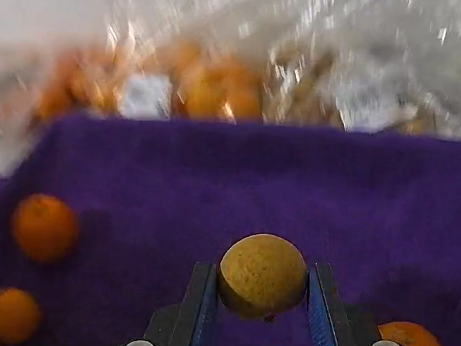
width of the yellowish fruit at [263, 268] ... 2.6 centimeters
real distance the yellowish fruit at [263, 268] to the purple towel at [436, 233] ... 12.8 centimeters
